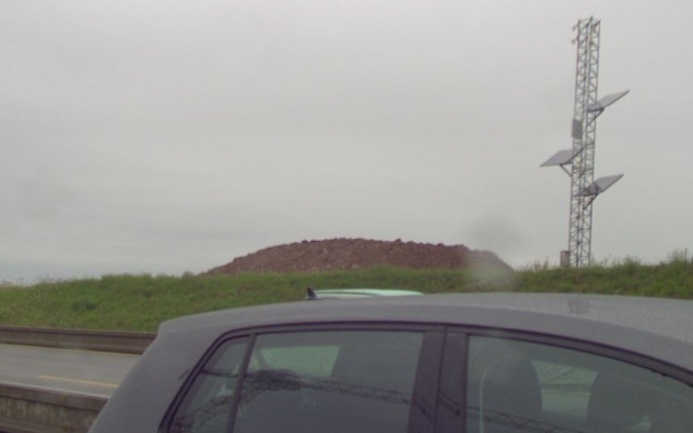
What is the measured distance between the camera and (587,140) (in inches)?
1361

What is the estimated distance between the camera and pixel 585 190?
111 ft

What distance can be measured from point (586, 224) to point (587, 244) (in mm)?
757

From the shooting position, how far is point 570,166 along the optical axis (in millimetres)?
34519

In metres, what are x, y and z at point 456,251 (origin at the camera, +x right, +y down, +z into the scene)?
(5.75, 1.81, 44.61)

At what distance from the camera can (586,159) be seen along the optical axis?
3414 cm

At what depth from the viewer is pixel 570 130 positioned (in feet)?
114

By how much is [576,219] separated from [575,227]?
0.35 m

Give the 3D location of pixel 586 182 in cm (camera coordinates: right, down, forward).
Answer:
(953, -128, 3428)

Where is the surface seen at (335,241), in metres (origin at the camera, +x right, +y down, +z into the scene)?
(-0.52, 1.32, 45.27)

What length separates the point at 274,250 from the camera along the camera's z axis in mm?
48637

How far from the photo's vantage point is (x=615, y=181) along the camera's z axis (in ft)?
110

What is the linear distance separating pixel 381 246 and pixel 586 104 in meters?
13.0

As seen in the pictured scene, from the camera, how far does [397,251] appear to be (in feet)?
140

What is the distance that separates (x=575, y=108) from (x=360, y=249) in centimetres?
1302

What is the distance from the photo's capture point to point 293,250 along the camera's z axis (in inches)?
1832
